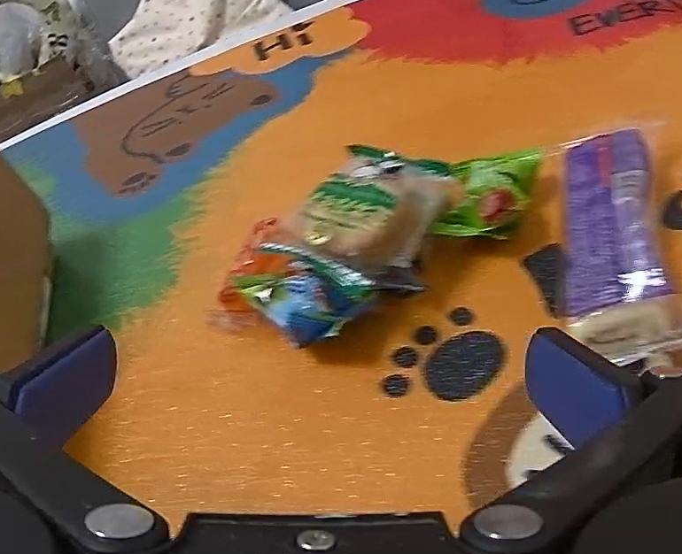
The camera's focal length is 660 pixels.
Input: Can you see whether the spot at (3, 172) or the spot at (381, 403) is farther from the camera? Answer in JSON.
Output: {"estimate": "spot at (3, 172)"}
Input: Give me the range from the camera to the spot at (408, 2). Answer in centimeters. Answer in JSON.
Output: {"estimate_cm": 54.3}
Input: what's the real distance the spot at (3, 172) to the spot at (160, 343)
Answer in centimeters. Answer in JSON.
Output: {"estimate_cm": 14.9}
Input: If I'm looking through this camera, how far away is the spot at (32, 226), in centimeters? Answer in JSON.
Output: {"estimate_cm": 37.8}
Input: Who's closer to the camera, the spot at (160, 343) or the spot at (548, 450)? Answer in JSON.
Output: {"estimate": "spot at (548, 450)"}
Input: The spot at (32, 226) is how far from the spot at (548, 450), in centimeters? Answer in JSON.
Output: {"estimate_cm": 31.7}
